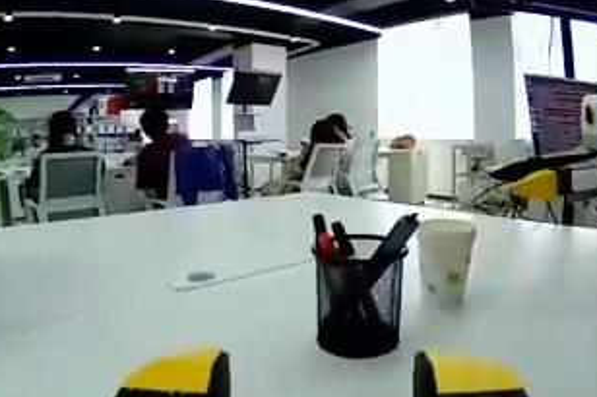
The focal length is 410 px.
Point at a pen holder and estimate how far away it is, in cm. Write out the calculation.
Location: (359, 320)
Edge pixels: (318, 296), (400, 296)
Span in the image = 400 - 318 = 82 px
True span ≈ 7.3 cm
Distance from the camera = focal length * true span / span in the image = 410 * 7.3 / 82 = 36.5 cm
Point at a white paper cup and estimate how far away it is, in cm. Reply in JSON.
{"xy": [446, 239], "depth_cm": 43.6}
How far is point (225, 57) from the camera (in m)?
5.74
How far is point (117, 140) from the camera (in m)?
4.95
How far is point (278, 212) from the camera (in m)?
1.05
